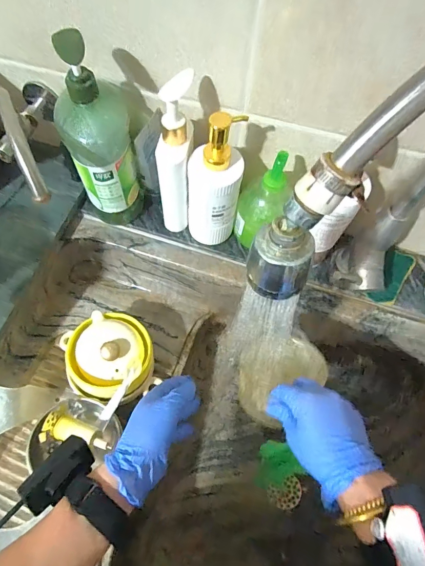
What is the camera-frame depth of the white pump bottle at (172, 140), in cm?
51.2
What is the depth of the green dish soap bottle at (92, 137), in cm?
50.3
